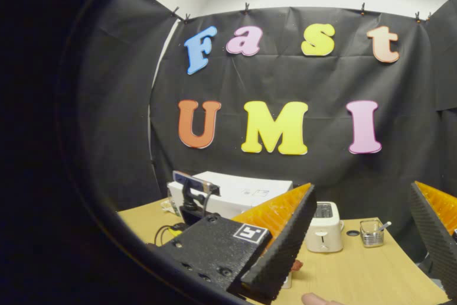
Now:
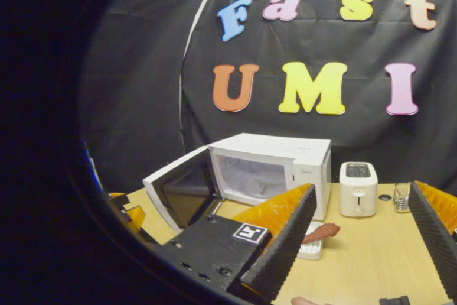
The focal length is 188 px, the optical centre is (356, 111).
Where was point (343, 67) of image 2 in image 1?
[304, 106]
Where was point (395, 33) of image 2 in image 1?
[356, 69]
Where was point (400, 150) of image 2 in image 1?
[365, 187]
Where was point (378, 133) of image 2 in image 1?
[341, 172]
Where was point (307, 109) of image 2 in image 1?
[269, 149]
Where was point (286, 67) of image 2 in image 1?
[247, 106]
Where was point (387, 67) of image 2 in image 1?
[348, 105]
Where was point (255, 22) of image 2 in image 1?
[219, 55]
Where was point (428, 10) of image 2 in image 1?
[391, 42]
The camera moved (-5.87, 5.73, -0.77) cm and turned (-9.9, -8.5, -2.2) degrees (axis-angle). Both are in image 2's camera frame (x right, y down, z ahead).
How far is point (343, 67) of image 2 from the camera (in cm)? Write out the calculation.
Same point in image 1: (304, 106)
Lens distortion: too large to triangulate
Depth by eye ≈ 97.3 cm
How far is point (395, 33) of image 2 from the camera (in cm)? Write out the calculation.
Same point in image 1: (356, 69)
Lens distortion: too large to triangulate
Depth by eye ≈ 95.7 cm
